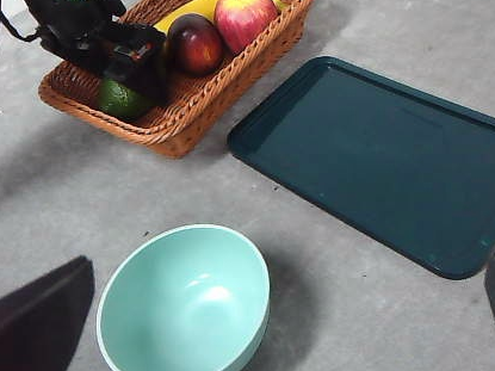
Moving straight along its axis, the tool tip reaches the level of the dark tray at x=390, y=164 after 336 millimeters.
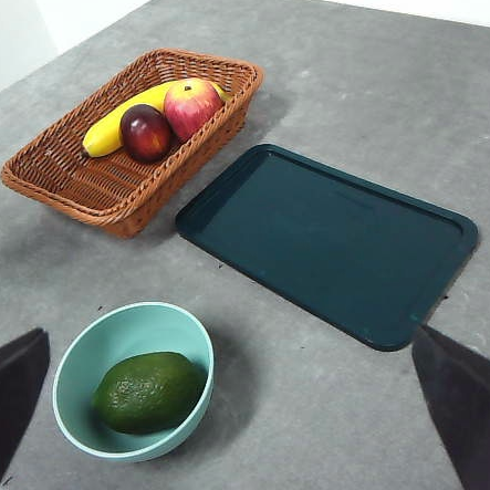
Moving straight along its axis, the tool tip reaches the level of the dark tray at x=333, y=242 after 335 millimeters.
